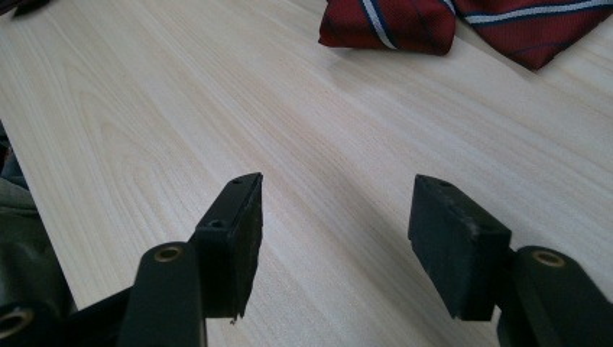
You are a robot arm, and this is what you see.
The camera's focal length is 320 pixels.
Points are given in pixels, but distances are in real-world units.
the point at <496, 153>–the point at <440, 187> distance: 6.8 centimeters.
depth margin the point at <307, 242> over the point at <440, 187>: 6.2 centimeters.
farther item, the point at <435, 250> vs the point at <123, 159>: The point at <123, 159>.
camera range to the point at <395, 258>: 13.6 centimeters.
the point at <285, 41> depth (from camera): 19.1 centimeters.
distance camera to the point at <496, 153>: 13.7 centimeters.
